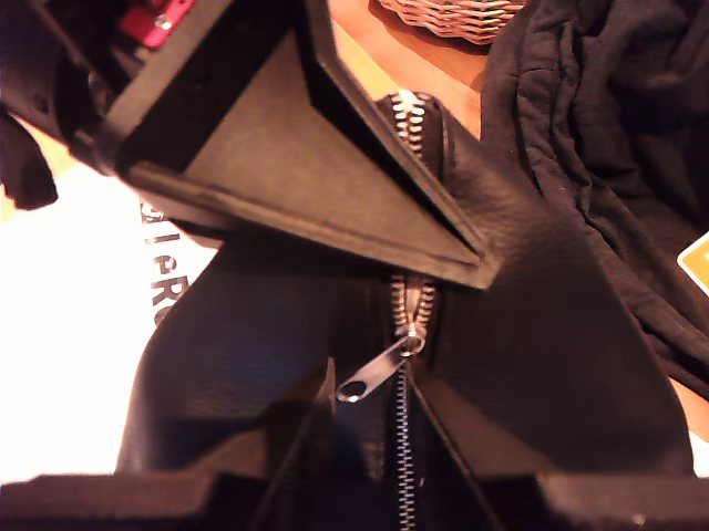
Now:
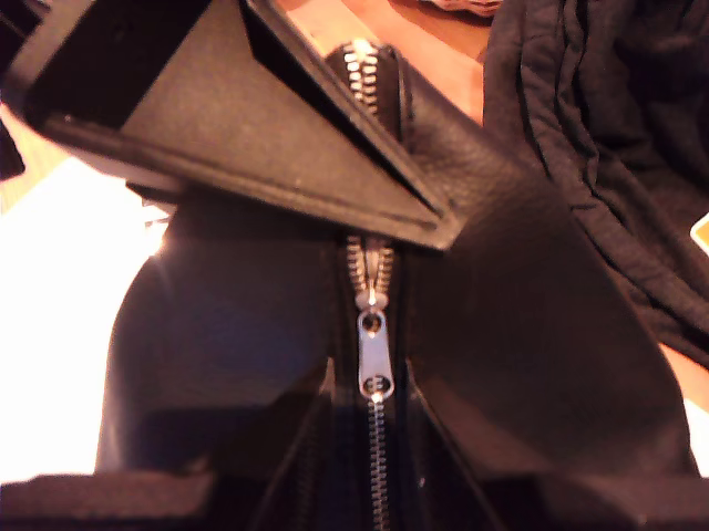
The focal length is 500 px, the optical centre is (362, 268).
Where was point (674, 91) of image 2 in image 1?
[662, 124]
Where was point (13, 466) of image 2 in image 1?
hidden
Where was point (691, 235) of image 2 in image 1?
[679, 262]
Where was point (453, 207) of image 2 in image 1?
[492, 249]
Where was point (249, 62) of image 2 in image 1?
[306, 108]
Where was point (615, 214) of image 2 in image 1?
[607, 240]
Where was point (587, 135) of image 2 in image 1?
[581, 164]
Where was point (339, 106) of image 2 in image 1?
[394, 156]
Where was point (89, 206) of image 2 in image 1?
[88, 223]
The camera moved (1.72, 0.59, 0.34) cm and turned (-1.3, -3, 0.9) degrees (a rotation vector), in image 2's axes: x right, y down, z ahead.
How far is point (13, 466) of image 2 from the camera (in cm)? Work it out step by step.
Match in image 1: hidden, so can't triangulate
Depth: about 22.3 cm
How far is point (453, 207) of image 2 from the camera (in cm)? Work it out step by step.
Match in image 1: (492, 249)
Lens distortion: small
Corrected for the turn = (492, 249) rotated by (1.3, 3, -0.9) degrees = (520, 235)
Disparity in x = 520 - 453 = 67 px
Pixels from centre = 520 - 362 = 158 px
Depth = (focal length * move right - pixels from centre * move ahead) / disparity = (500 * 1.72 - 158 * 0.34) / 67 = (860 - 53.72) / 67 = 806.28 / 67 = 12.0 cm
